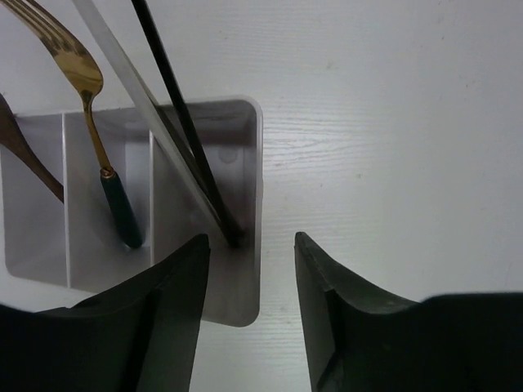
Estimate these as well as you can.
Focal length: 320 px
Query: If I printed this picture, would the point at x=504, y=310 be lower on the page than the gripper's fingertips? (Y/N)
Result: Y
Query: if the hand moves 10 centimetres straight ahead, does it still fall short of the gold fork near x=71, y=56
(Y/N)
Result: N
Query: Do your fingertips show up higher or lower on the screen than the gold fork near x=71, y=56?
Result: lower
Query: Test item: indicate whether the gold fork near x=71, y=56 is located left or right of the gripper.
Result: left
